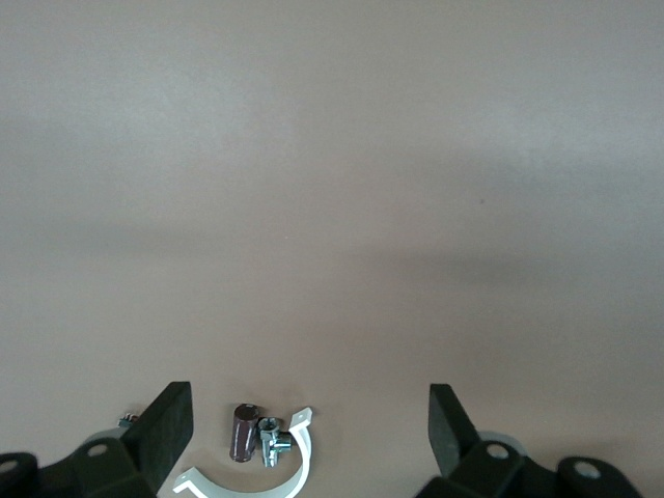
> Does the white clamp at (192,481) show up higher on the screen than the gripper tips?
No.
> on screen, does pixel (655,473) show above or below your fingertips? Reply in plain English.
Pixel (655,473) appears below the fingertips in the image.
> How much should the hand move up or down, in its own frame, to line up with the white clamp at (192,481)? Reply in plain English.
The up/down offset of the white clamp at (192,481) from the tool axis, in the end effector's frame, is 245 mm down.
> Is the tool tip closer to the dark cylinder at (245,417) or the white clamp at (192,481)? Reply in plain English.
When the dark cylinder at (245,417) and the white clamp at (192,481) are compared by distance to the fingertips, the closer is the dark cylinder.
